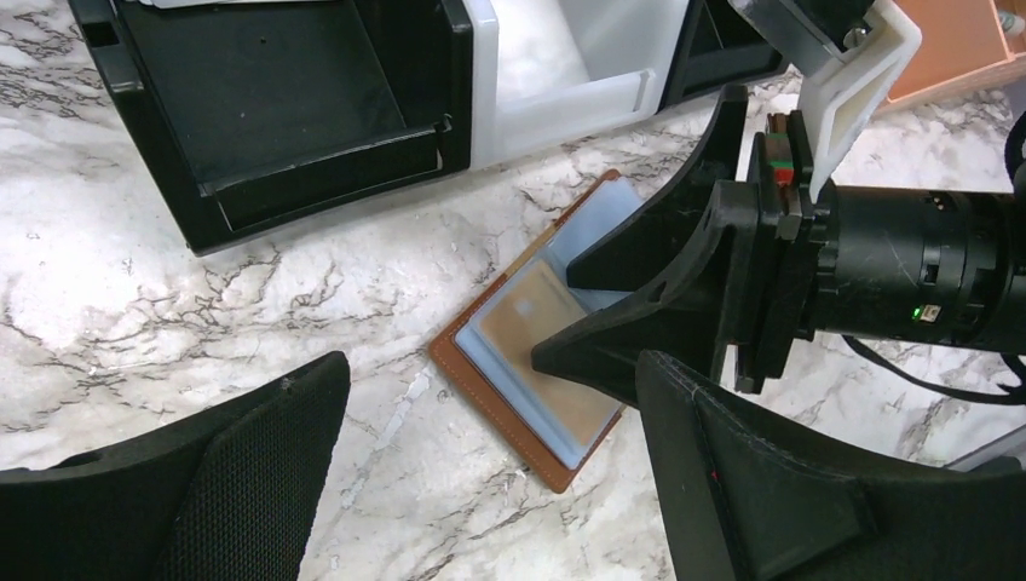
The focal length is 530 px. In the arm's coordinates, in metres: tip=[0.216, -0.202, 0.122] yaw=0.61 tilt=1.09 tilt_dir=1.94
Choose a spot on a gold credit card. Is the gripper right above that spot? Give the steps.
Gold credit card: at (536, 309)
Going straight down, the gripper lands at: (404, 370)
Gap right in the image ≈ 0.067 m
Gap up in the image ≈ 0.031 m
Image right, in the arm's axes = (cos(yaw), sin(yaw)) = (cos(0.61), sin(0.61)) = (0.820, 0.573)
Image up, in the arm's axes = (-sin(yaw), cos(yaw)) = (-0.573, 0.820)
Move = gap right × image right + gap up × image up = 0.067 × (0.820, 0.573) + 0.031 × (-0.573, 0.820) = (0.037, 0.064) m
Target = tip + move = (0.216, -0.202) + (0.037, 0.064) = (0.253, -0.138) m
Length of the move = √(0.037² + 0.064²) = 0.074 m
Lined up (within 0.02 m)? 0.074 ≥ 0.02, so no
